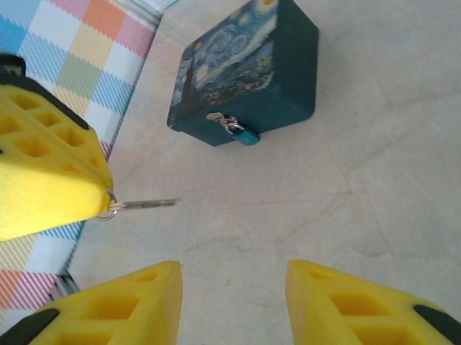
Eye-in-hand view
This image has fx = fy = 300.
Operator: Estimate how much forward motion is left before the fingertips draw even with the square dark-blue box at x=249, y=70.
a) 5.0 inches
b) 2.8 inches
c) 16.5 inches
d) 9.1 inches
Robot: d
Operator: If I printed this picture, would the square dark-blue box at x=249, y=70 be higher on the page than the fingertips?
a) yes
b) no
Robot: a
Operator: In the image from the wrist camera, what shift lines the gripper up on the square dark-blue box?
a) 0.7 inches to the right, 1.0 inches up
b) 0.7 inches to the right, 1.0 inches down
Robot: a
